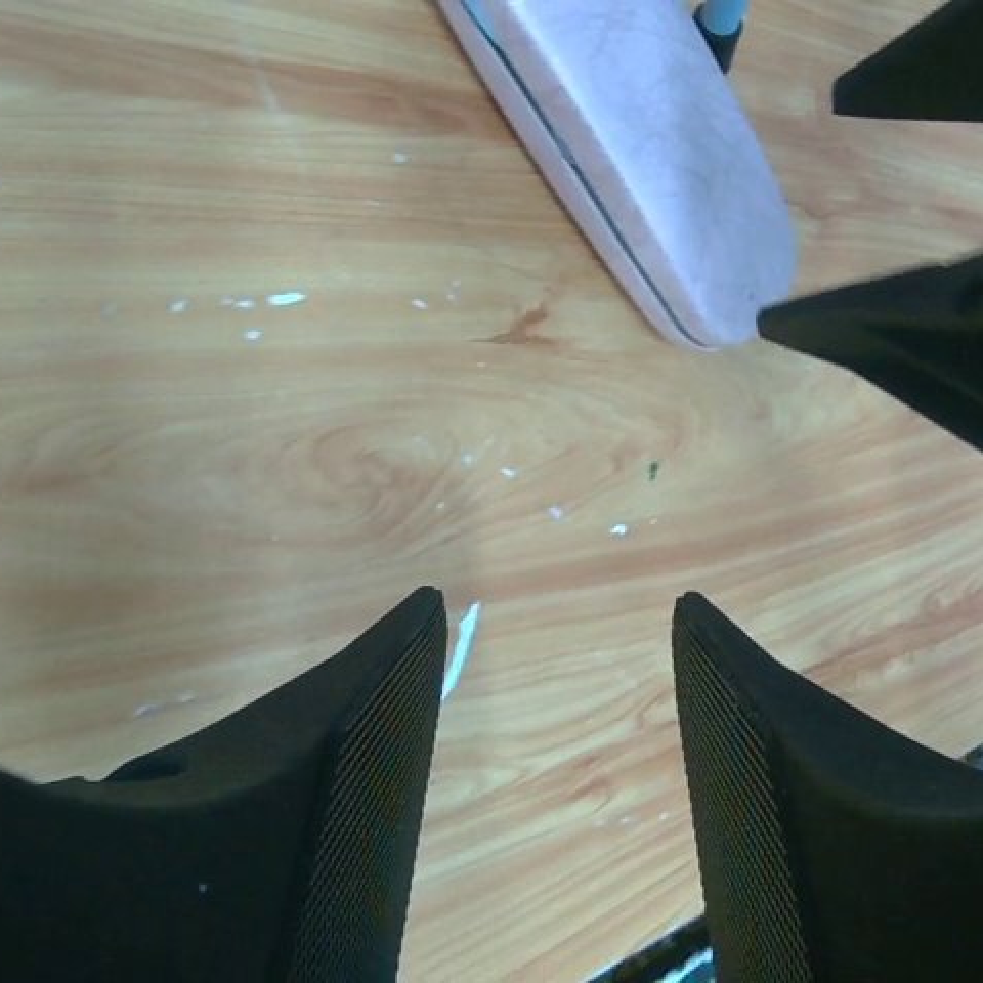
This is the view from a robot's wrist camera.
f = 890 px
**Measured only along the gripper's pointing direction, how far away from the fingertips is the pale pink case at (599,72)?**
Approx. 17.4 cm

